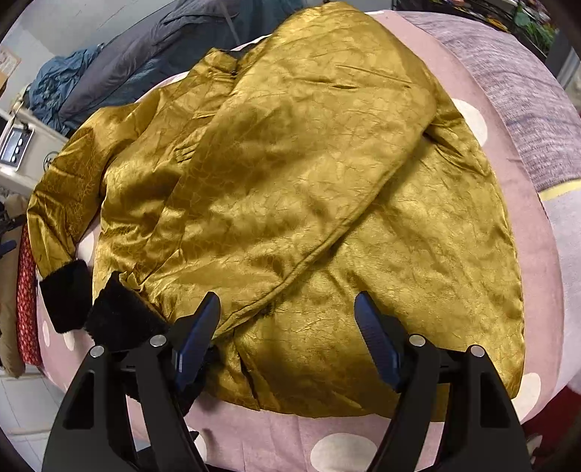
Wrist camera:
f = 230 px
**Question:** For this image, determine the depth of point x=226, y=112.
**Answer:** That's 6.1in.

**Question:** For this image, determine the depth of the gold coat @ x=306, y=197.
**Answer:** That's 6.1in.

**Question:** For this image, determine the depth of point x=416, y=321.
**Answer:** That's 5.1in.

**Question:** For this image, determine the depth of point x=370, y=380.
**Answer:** That's 5.2in.

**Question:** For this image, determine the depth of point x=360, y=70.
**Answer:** That's 5.6in.

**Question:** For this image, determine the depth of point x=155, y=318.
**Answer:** That's 5.7in.

